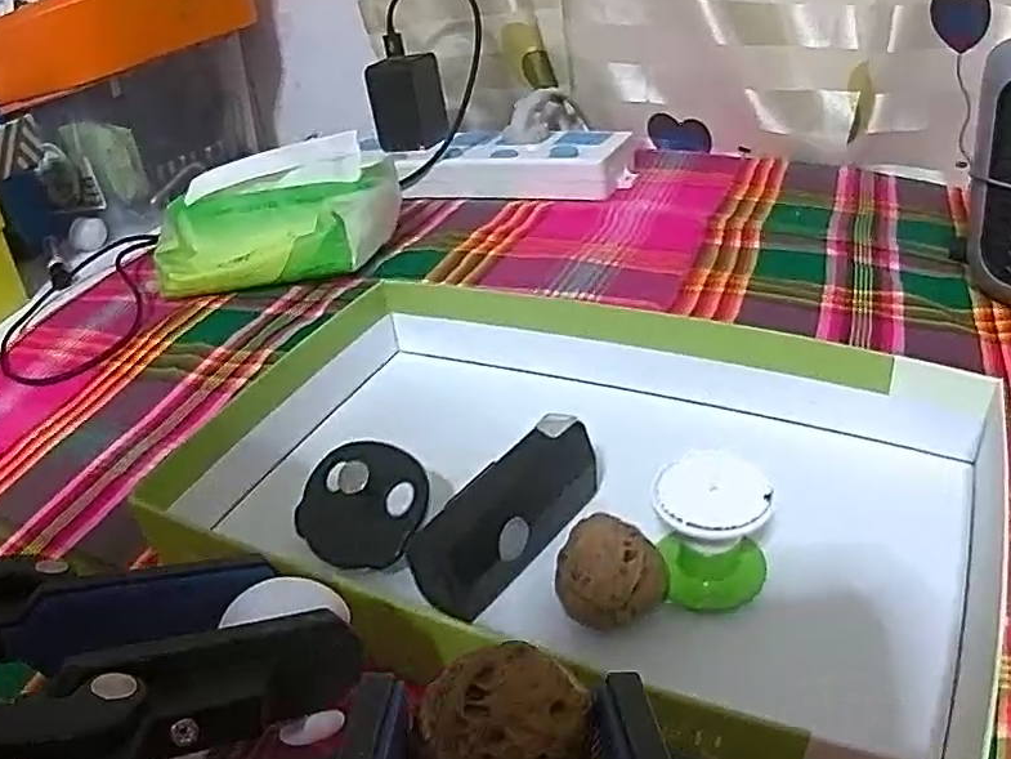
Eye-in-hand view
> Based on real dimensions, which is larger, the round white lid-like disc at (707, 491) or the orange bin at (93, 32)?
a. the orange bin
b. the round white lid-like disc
a.
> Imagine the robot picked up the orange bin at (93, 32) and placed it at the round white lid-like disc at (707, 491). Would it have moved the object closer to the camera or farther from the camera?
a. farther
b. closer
b.
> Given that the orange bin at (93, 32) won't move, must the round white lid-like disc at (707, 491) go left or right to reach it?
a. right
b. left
b.
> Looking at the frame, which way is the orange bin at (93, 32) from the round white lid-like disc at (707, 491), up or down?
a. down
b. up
b.
